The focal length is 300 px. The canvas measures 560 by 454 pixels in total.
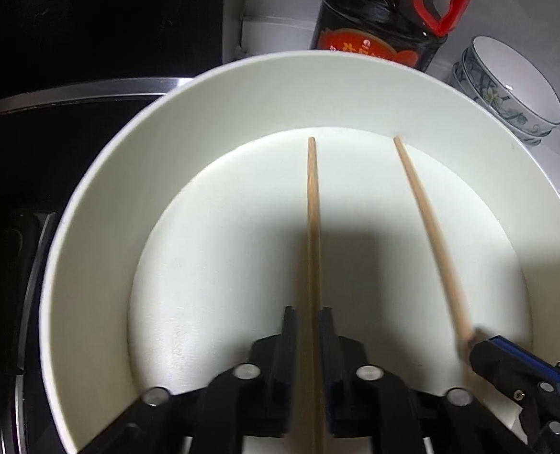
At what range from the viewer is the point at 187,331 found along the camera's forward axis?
13.1 centimetres

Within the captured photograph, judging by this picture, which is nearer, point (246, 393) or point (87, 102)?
point (246, 393)

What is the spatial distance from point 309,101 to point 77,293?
0.533 feet

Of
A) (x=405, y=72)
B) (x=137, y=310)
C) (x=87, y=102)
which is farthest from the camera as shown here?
(x=87, y=102)

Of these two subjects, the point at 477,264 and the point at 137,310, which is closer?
the point at 137,310

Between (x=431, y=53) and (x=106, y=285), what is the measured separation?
0.26m

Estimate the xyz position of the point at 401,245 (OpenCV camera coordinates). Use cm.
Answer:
(7.2, 1.1, 16.4)

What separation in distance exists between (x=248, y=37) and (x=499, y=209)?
0.930ft

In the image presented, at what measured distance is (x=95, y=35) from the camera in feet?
0.59

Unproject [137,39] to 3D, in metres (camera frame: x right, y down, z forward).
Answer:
(-0.125, -0.160, 0.191)

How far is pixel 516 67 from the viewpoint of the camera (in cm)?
19.5

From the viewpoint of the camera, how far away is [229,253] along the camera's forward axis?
5.96 inches

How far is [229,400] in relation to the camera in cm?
6.6

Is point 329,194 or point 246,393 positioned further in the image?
point 329,194

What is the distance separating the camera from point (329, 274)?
15.2 cm

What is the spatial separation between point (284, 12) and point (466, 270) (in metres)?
0.29

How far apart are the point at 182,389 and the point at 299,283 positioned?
80mm

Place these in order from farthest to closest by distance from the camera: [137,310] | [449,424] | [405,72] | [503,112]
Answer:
[503,112] > [405,72] > [137,310] > [449,424]

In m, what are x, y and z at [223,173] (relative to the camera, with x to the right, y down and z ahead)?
(-0.034, -0.032, 0.171)

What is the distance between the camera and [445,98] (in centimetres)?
16.1

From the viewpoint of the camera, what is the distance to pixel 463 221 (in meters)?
0.18

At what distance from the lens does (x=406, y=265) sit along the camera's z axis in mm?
159
